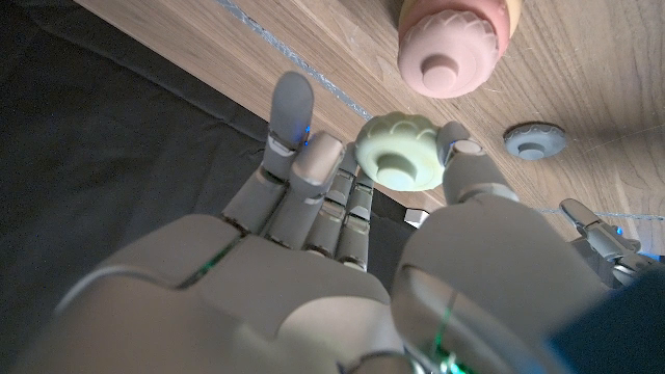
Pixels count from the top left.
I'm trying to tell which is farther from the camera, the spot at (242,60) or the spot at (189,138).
The spot at (189,138)

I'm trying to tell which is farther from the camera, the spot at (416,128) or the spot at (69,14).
The spot at (69,14)

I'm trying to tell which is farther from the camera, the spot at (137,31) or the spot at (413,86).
The spot at (137,31)

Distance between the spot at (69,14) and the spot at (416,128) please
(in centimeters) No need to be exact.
About 58 centimetres

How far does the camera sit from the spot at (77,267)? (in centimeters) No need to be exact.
About 37 centimetres

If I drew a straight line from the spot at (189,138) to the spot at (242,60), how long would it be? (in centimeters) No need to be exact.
About 20 centimetres

